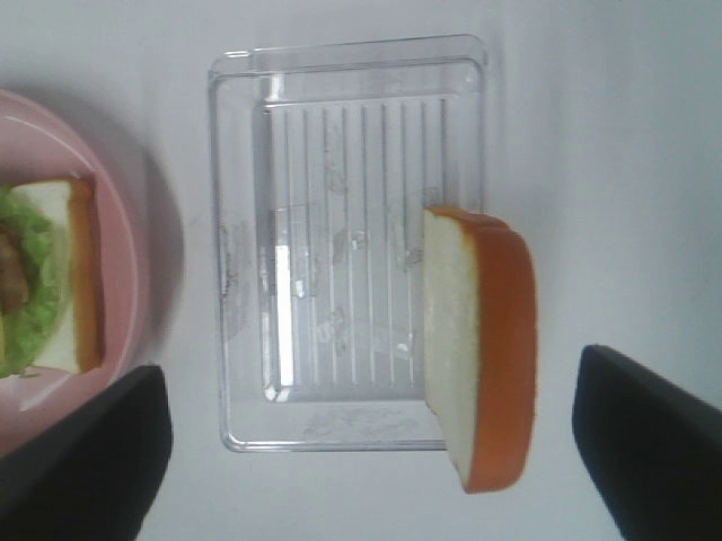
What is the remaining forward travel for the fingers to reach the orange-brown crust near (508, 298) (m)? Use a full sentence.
Counting only the direction the gripper points, the orange-brown crust near (508, 298) is ahead of the jaw tips by 0.066 m.

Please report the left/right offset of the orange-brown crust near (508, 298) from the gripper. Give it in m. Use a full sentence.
Measured sideways from the fingers, the position of the orange-brown crust near (508, 298) is 0.050 m to the right.

